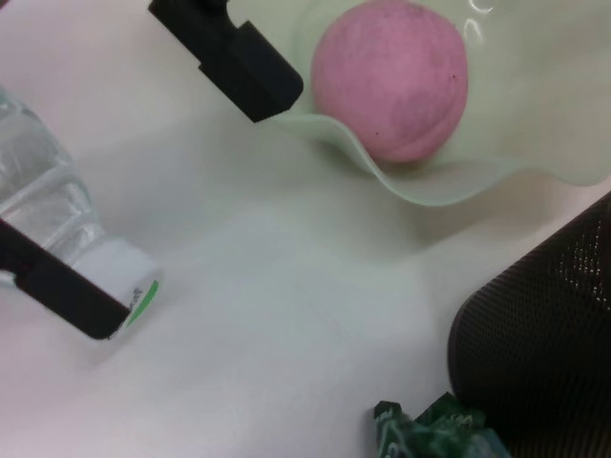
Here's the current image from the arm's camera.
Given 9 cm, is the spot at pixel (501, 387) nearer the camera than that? nope
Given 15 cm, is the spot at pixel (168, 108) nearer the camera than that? nope
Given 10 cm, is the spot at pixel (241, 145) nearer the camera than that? nope
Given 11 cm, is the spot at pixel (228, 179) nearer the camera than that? nope
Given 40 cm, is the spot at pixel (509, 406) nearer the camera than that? yep
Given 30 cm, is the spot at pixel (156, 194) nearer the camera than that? yep
